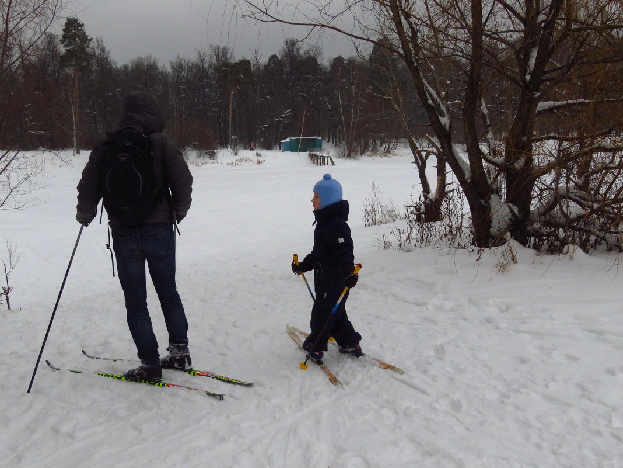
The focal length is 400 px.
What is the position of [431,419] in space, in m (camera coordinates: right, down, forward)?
(0.73, 1.13, 2.45)

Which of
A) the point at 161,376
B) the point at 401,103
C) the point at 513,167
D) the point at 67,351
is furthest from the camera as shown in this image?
the point at 401,103

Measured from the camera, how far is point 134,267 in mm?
2992

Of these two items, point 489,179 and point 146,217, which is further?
point 489,179

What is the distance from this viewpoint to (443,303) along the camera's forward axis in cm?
431

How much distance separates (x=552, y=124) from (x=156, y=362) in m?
5.08

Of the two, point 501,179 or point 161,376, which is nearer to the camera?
point 161,376

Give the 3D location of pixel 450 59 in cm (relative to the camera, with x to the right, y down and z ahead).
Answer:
(176, -221, 511)

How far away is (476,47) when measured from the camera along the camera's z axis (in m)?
4.80

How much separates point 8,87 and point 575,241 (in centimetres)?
745

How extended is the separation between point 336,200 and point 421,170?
6.89 metres

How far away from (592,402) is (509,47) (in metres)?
4.16

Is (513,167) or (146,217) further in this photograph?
(513,167)

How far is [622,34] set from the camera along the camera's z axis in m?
4.26

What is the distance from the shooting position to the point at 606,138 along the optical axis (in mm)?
4254

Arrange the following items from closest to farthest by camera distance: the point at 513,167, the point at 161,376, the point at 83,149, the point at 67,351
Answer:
the point at 161,376, the point at 67,351, the point at 513,167, the point at 83,149

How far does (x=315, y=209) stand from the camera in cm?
340

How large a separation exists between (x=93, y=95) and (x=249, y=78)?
1589 cm

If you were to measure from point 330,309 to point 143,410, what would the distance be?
5.07ft

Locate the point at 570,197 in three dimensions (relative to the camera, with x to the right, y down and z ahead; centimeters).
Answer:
(299, -42, 466)

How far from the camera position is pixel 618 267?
4.26 meters

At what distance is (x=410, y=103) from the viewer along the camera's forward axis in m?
39.5

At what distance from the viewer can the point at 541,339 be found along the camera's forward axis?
10.8 ft
